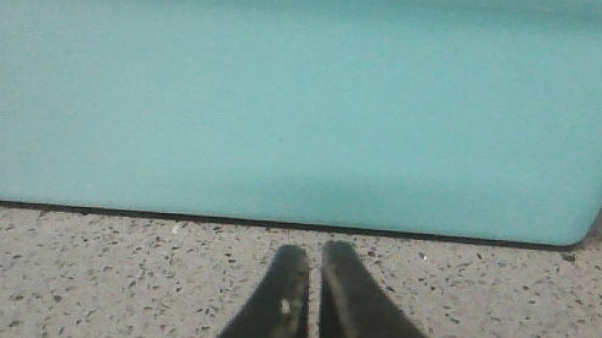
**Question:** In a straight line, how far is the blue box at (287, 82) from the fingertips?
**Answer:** About 0.085 m.

